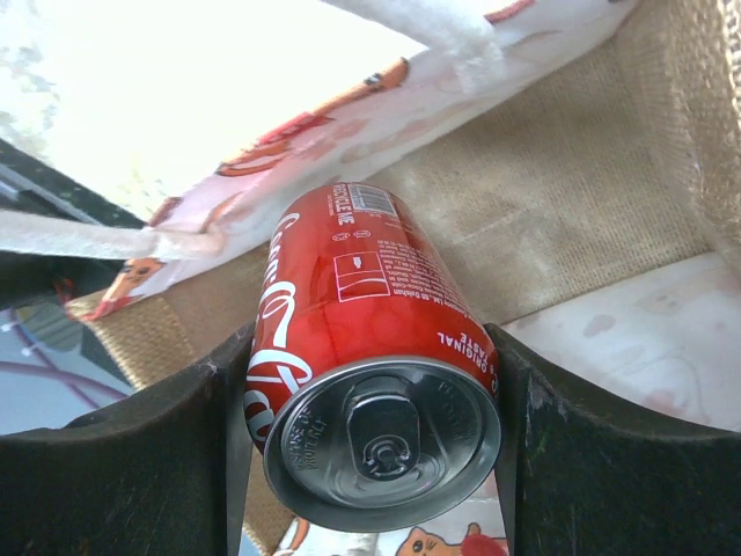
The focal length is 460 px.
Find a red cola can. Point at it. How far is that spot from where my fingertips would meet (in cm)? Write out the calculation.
Where the fingertips would meet: pixel (374, 332), depth ≈ 15.0 cm
Red cola can: pixel (372, 416), depth ≈ 9.1 cm
Ahead = object depth - fingertip depth = 9.1 - 15.0 = -5.9 cm
Right of the fingertips ≈ 0.0 cm
Down from the fingertips ≈ 1.1 cm
Straight-line distance = √(ahead² + right² + down²) = √((-5.9)² + 0.0² + 1.1²) = 6.0 cm
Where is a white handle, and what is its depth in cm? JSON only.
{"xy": [477, 51], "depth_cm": 9.6}
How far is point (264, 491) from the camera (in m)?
0.195
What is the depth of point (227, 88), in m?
0.280
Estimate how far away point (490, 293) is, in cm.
27.1
